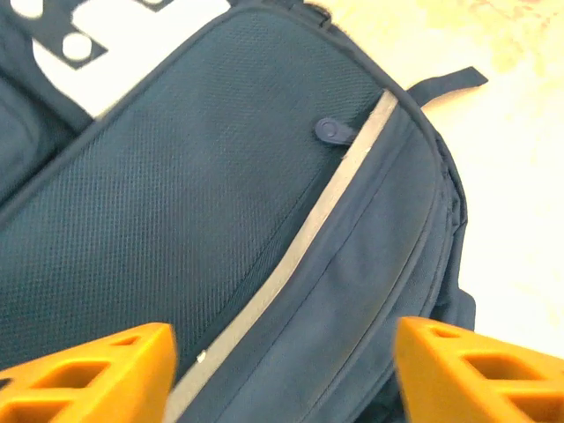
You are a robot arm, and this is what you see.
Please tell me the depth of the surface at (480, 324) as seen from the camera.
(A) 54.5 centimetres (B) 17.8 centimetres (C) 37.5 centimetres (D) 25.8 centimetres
D
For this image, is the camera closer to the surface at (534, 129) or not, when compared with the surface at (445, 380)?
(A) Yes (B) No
B
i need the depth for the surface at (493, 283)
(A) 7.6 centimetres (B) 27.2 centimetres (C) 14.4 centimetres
B
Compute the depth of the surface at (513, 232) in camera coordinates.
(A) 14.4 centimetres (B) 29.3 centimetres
B
